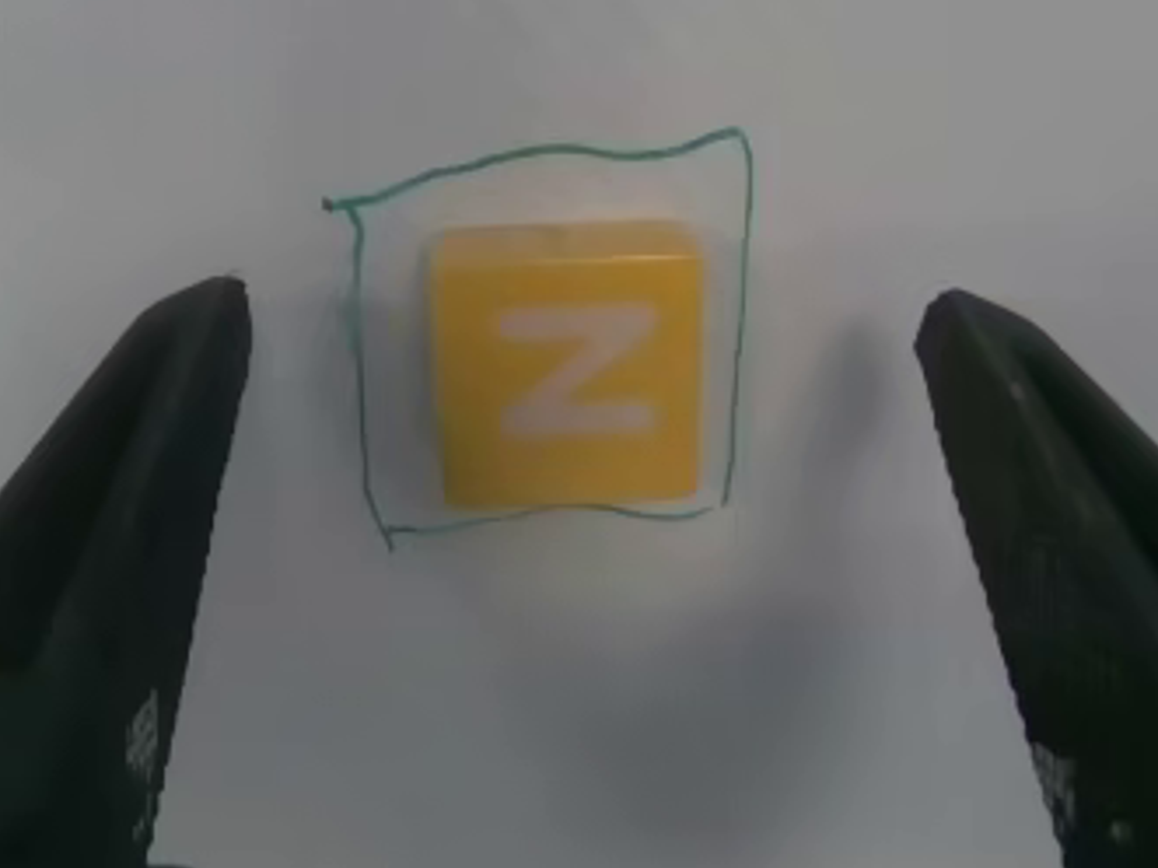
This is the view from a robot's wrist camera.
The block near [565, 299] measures 3 cm across.
